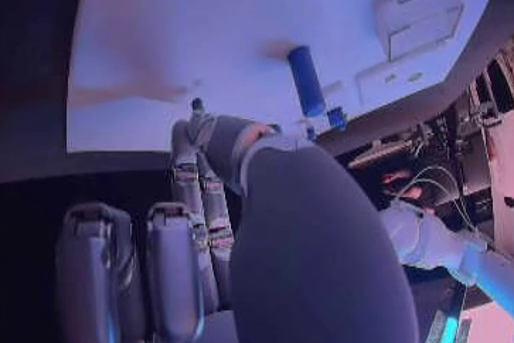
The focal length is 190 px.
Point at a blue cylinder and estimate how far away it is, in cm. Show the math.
Position in the image: (310, 94)
Endpoints: (297, 47), (316, 115)
Size in pixels = sqrt((316 - 297)^2 + (115 - 47)^2) = 71 px
Actual size ≈ 4.1 cm
Distance = focal length * actual size / size in pixels = 190 * 4.1 / 71 = 11.0 cm
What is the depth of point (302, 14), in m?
0.10
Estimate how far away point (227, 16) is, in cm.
8.9
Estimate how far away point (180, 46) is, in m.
0.10
